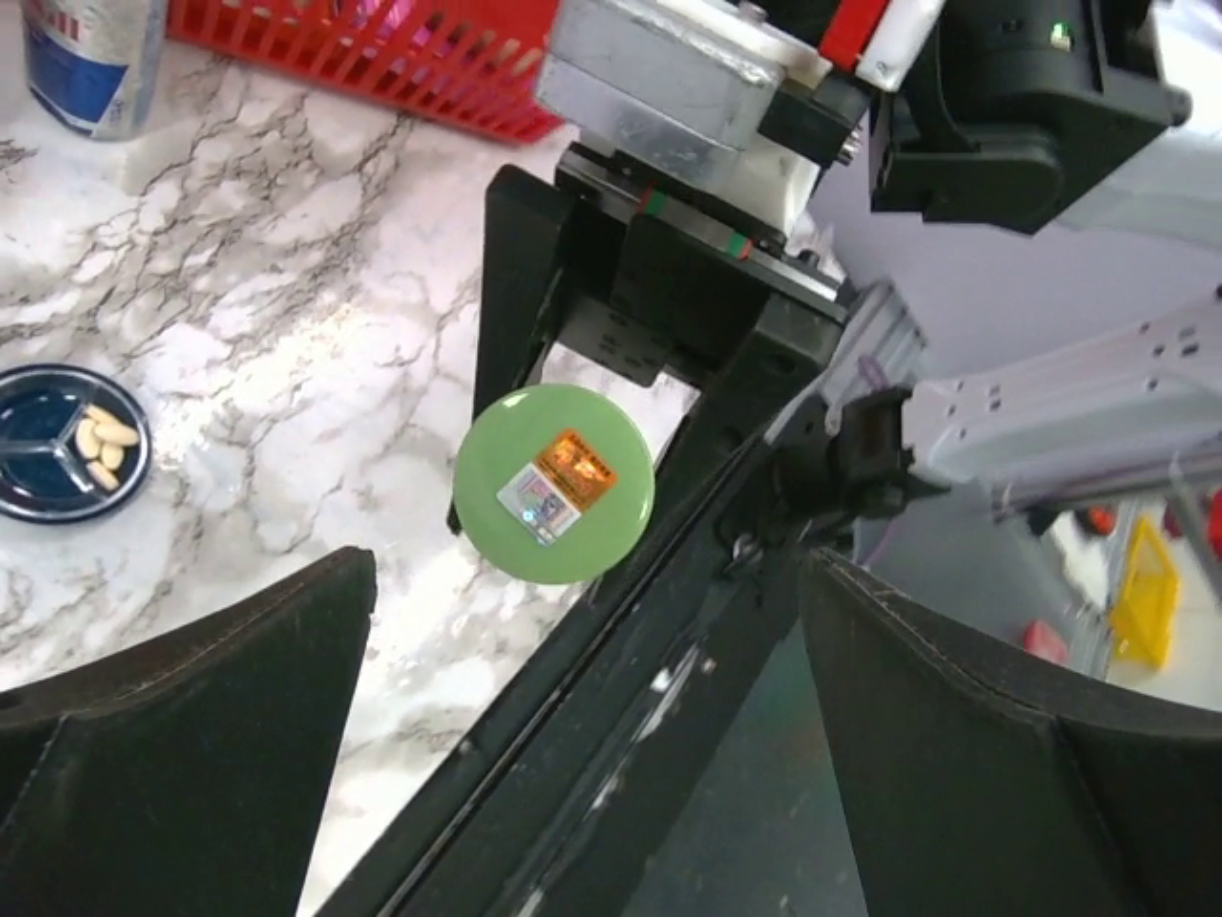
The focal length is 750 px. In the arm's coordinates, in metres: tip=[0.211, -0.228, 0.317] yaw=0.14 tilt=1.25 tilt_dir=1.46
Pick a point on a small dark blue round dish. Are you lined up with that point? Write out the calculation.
Small dark blue round dish: at (48, 488)
Spot straight below the gripper: (493, 583)
Offset right in the image ≈ -0.095 m
Offset up in the image ≈ 0.064 m
Image right, in the arm's axes = (cos(yaw), sin(yaw)) = (cos(0.14), sin(0.14)) = (0.990, 0.140)
Image up, in the arm's axes = (-sin(yaw), cos(yaw)) = (-0.140, 0.990)
Move = offset right × image right + offset up × image up = -0.095 × (0.990, 0.140) + 0.064 × (-0.140, 0.990) = (-0.103, 0.050) m
New position = tip + move = (0.211, -0.228) + (-0.103, 0.050) = (0.108, -0.178) m
Length of the move = √((-0.103)² + 0.050²) = 0.114 m
Lined up (within 0.02 m)? 0.114 ≥ 0.02, so no
